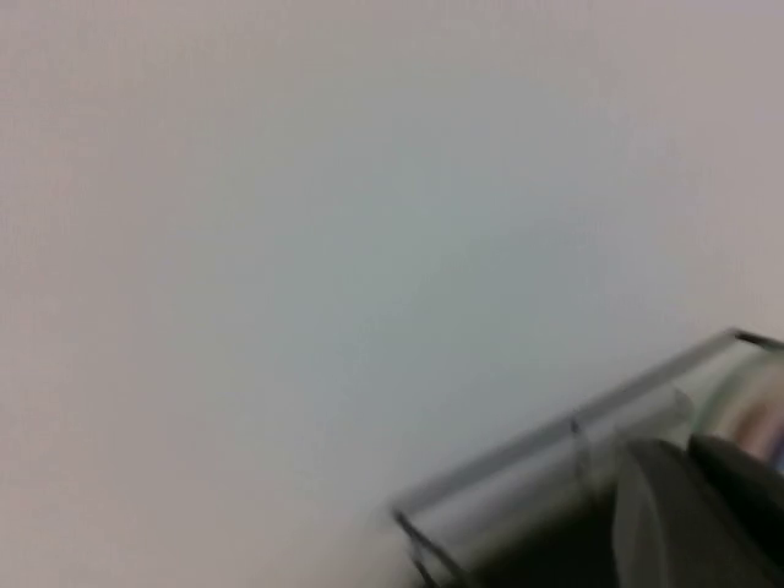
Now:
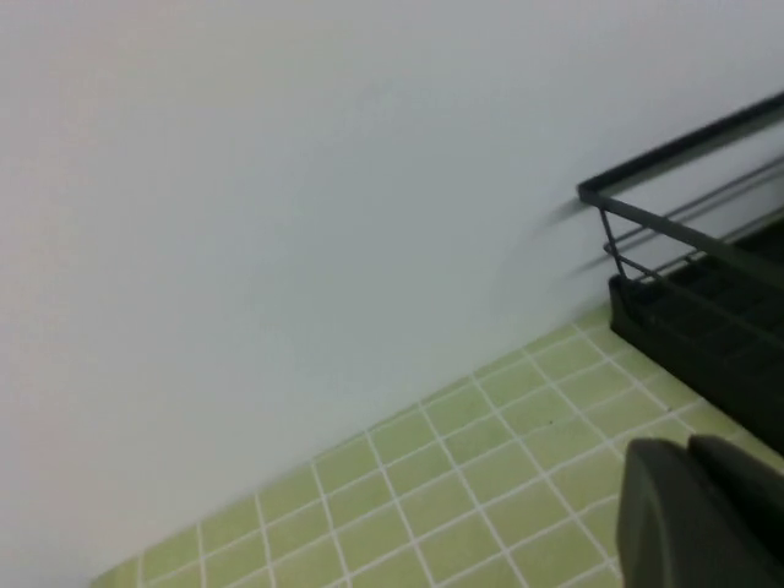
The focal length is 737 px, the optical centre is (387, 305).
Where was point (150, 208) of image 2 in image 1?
out of view
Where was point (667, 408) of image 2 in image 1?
out of view
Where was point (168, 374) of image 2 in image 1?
out of view
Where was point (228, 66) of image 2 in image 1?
out of view
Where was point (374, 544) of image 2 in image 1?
out of view
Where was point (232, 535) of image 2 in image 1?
out of view
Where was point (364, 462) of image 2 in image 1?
out of view
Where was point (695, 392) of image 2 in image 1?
out of view
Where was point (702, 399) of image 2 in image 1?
out of view
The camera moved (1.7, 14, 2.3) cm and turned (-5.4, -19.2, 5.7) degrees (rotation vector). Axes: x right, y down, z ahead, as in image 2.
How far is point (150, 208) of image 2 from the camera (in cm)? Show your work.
In image 1: out of view, so can't triangulate
Estimated depth: about 46.9 cm
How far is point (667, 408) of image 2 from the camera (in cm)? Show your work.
In image 1: out of view, so can't triangulate
Estimated depth: about 53.6 cm
